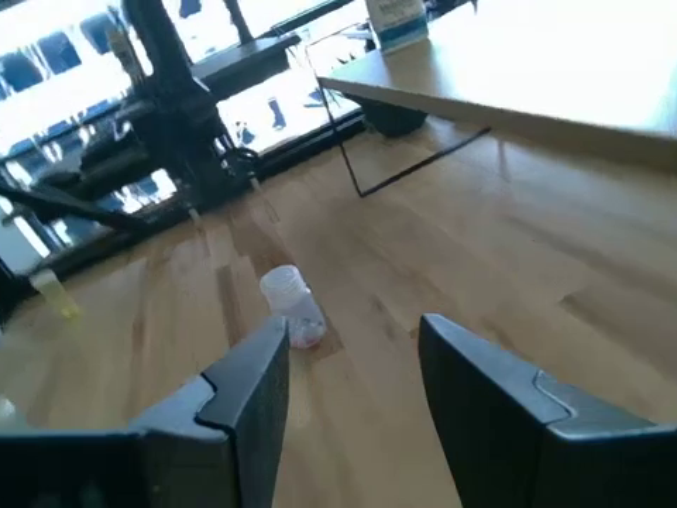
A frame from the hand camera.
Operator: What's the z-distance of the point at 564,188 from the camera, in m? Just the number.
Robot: 0.420
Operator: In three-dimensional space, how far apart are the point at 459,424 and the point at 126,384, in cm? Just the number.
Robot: 39.7
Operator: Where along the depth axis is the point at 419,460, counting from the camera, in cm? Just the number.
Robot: 25.5
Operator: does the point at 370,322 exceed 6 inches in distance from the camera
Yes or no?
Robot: yes
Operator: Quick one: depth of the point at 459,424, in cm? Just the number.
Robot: 8.4
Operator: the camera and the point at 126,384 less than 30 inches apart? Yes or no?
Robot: yes
